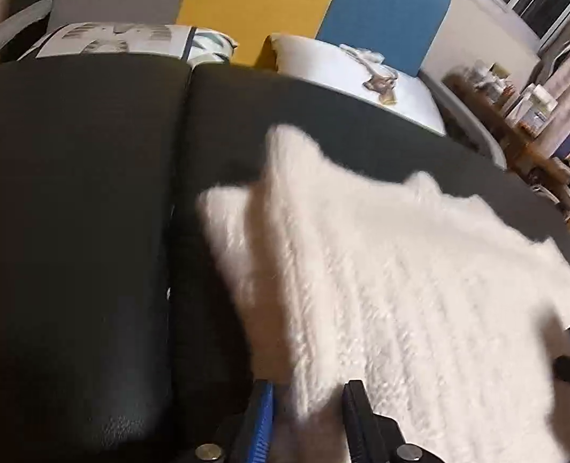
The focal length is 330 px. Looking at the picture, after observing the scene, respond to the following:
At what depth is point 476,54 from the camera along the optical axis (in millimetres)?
1178

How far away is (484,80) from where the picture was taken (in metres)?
1.239

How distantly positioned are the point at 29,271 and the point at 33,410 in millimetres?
78

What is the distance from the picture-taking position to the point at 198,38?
26.82 inches

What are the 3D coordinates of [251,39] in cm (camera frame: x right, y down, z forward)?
(-9.8, -53.8, 79.6)

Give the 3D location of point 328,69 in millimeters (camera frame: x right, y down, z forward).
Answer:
(106, -435, 794)

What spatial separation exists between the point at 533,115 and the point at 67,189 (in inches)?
68.87

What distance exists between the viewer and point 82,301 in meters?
0.146

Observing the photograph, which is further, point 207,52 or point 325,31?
point 325,31

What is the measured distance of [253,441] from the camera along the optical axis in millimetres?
69

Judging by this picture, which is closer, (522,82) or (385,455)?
(385,455)

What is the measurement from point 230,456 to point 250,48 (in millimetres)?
946

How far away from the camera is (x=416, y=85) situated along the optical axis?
0.971m

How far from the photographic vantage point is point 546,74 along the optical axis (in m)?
1.207

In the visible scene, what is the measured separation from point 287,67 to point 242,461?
881 millimetres

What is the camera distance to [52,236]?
0.534 ft

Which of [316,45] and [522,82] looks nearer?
[316,45]

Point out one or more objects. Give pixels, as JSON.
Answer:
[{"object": "sweater", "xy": [395, 276]}]
